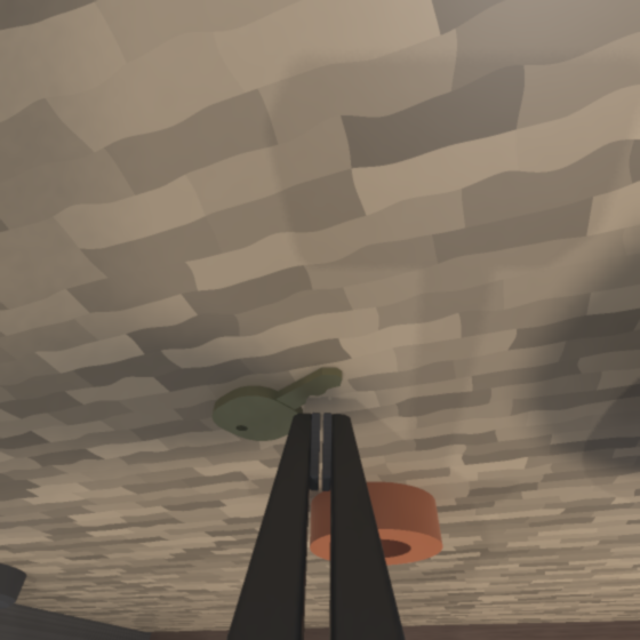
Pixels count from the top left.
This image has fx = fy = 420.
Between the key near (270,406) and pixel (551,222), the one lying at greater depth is the key near (270,406).
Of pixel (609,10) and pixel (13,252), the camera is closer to pixel (609,10).
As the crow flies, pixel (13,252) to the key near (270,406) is 7.6 centimeters.
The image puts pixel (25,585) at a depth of 36.0 centimeters.
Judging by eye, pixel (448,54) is 6.2 centimeters from the camera.
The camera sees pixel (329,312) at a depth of 10.4 centimeters.
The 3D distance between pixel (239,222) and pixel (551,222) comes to 6.2 centimeters.
